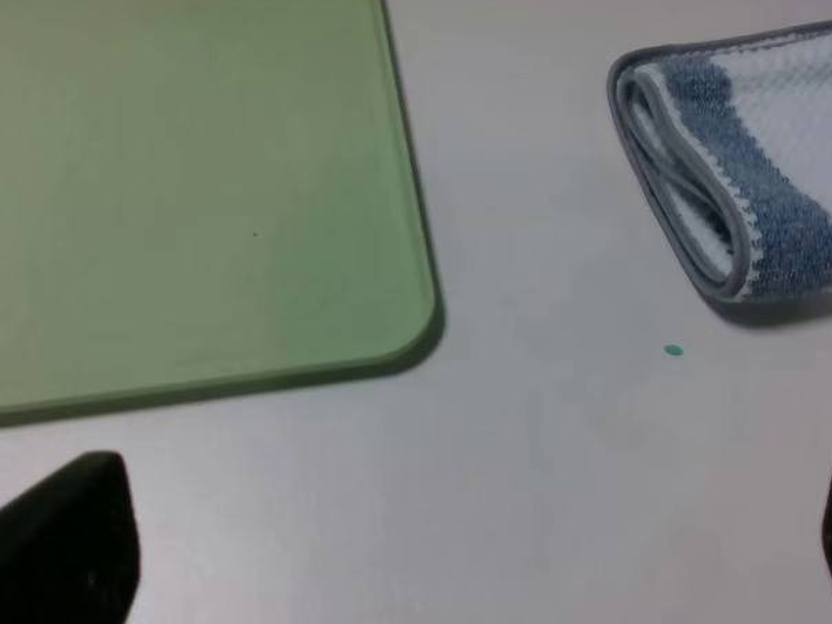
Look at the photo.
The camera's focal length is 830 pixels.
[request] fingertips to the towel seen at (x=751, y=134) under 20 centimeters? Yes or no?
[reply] No.
